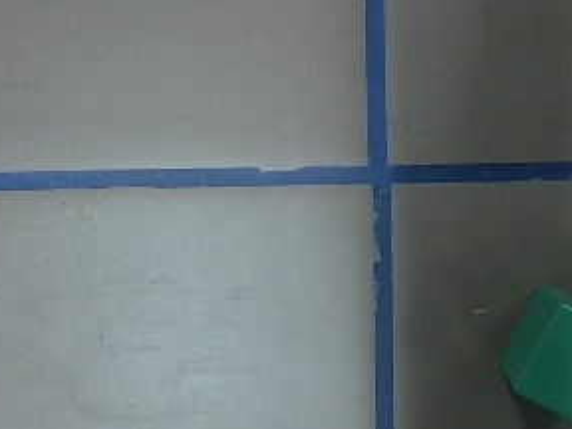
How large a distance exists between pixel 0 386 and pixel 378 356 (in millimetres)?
202

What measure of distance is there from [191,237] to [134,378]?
0.270 feet

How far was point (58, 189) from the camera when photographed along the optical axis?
487 millimetres

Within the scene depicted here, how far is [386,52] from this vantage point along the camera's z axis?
46.6 centimetres

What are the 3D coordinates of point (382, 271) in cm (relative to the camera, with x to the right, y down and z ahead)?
(5.0, 3.0, 48.2)

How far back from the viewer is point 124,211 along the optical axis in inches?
19.13

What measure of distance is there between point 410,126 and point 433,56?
3.7cm

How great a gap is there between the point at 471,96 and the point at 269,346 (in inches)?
6.63

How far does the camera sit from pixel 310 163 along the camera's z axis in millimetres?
476

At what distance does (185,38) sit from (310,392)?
0.197 m

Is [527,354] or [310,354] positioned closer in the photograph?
[527,354]

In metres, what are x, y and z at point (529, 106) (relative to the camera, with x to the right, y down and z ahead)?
(0.125, -0.055, 0.465)

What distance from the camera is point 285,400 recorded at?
0.494 meters

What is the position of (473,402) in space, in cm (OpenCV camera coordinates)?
(9.9, 9.9, 48.8)

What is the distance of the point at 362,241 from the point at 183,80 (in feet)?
0.409

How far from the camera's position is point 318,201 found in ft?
1.570

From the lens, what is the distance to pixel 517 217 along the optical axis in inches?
18.63

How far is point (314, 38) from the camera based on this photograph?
0.468 metres

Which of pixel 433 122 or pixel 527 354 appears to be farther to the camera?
pixel 433 122

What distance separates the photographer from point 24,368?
1.643ft
